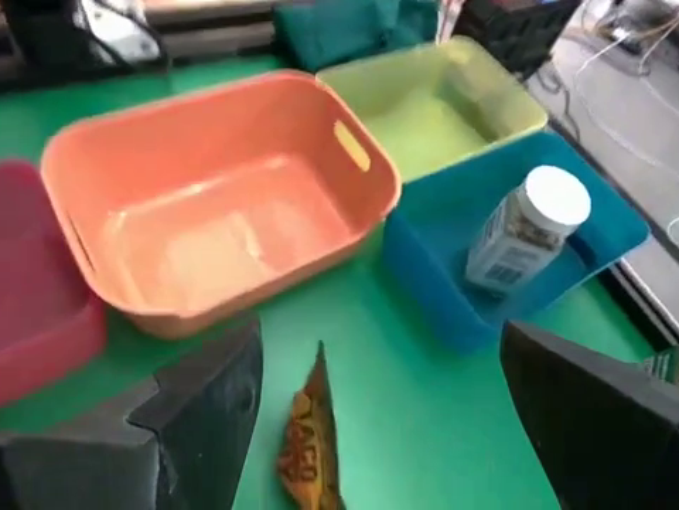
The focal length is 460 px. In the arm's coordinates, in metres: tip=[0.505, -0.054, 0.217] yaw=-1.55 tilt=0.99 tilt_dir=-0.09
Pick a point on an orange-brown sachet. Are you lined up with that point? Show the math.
Orange-brown sachet: pixel (307, 442)
Going straight down, the gripper lands at: (329, 440)
Error right in the picture ~ -0.006 m
Error up in the picture ~ 0.007 m
Picture right, in the arm's axes = (cos(yaw), sin(yaw)) = (cos(-1.55), sin(-1.55)) = (0.021, -1.000)
Picture up, in the arm's axes = (-sin(yaw), cos(yaw)) = (1.000, 0.021)
Move = error right * picture right + error up * picture up = -0.006 * (0.021, -1.000) + 0.007 * (1.000, 0.021) = (0.007, 0.006) m
Goal = tip + move = (0.505, -0.054) + (0.007, 0.006) = (0.512, -0.048) m
Length of the move = sqrt(0.007**2 + 0.006**2) = 0.009 m
Lined up (within 0.02 m)? 0.009 < 0.02, so yes
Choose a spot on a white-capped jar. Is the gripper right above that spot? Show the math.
White-capped jar: pixel (529, 231)
Going straight down, the gripper lands at: (329, 440)
Error right in the picture ~ 0.130 m
Error up in the picture ~ 0.138 m
Picture right, in the arm's axes = (cos(yaw), sin(yaw)) = (cos(-1.55), sin(-1.55)) = (0.021, -1.000)
Picture up, in the arm's axes = (-sin(yaw), cos(yaw)) = (1.000, 0.021)
Move = error right * picture right + error up * picture up = 0.130 * (0.021, -1.000) + 0.138 * (1.000, 0.021) = (0.141, -0.127) m
Goal = tip + move = (0.505, -0.054) + (0.141, -0.127) = (0.646, -0.181) m
Length of the move = sqrt(0.141**2 + (-0.127)**2) = 0.190 m
Lined up (within 0.02 m)? 0.190 >= 0.02, so no
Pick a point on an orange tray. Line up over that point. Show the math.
Orange tray: pixel (214, 213)
Going straight down, the gripper lands at: (329, 440)
Error right in the picture ~ -0.083 m
Error up in the picture ~ 0.190 m
Picture right, in the arm's axes = (cos(yaw), sin(yaw)) = (cos(-1.55), sin(-1.55)) = (0.021, -1.000)
Picture up, in the arm's axes = (-sin(yaw), cos(yaw)) = (1.000, 0.021)
Move = error right * picture right + error up * picture up = -0.083 * (0.021, -1.000) + 0.190 * (1.000, 0.021) = (0.188, 0.087) m
Goal = tip + move = (0.505, -0.054) + (0.188, 0.087) = (0.693, 0.033) m
Length of the move = sqrt(0.188**2 + 0.087**2) = 0.207 m
Lined up already (within 0.02 m)? 0.207 >= 0.02, so no
